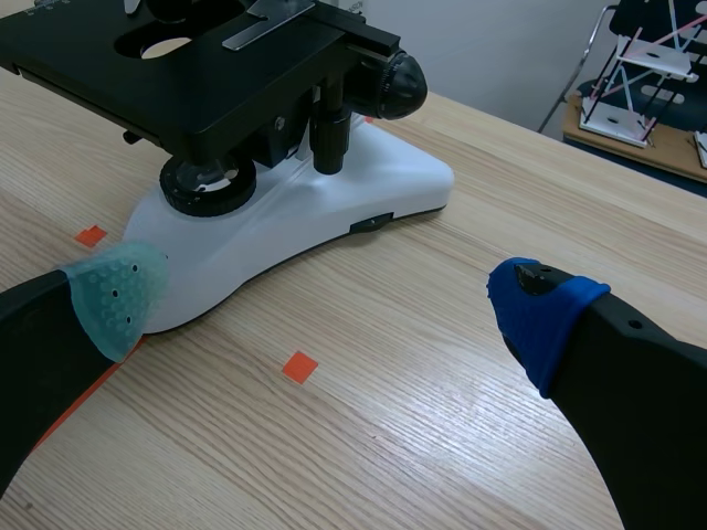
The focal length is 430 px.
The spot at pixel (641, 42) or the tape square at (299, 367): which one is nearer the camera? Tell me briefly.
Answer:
Going with the tape square at (299, 367).
